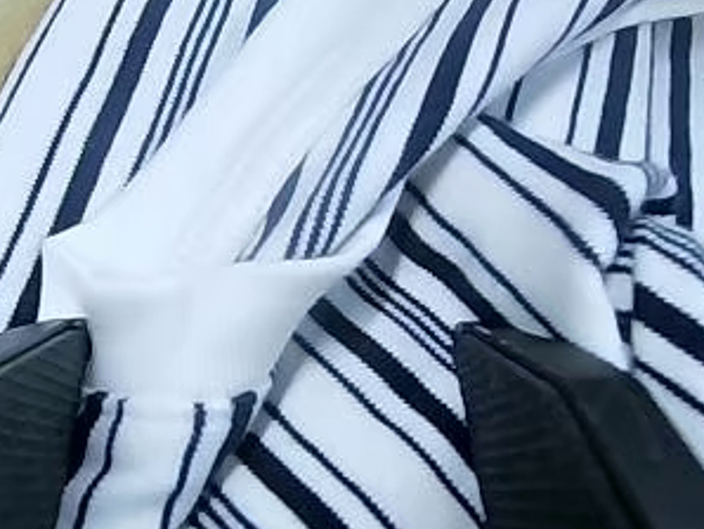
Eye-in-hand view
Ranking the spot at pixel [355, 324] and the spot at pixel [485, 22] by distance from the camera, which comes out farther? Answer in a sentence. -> Of the spot at pixel [355, 324] and the spot at pixel [485, 22], the camera is farther from the spot at pixel [485, 22].
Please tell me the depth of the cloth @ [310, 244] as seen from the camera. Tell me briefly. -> The cloth @ [310, 244] appears at a camera distance of 10 cm.
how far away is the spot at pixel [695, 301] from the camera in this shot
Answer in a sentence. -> In this image, the depth of the spot at pixel [695, 301] is roughly 11 cm.
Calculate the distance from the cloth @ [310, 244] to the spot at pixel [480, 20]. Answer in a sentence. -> The straight-line distance between the cloth @ [310, 244] and the spot at pixel [480, 20] is 6 cm.
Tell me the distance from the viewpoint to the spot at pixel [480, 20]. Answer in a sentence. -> The camera's distance to the spot at pixel [480, 20] comes out to 13 cm.
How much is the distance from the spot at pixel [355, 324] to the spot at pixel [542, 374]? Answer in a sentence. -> The distance of the spot at pixel [355, 324] from the spot at pixel [542, 374] is about 4 cm.
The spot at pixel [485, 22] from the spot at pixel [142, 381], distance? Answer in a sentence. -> The distance of the spot at pixel [485, 22] from the spot at pixel [142, 381] is about 9 cm.
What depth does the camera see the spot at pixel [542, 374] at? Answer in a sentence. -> Looking through the camera, the spot at pixel [542, 374] is about 7 cm away.
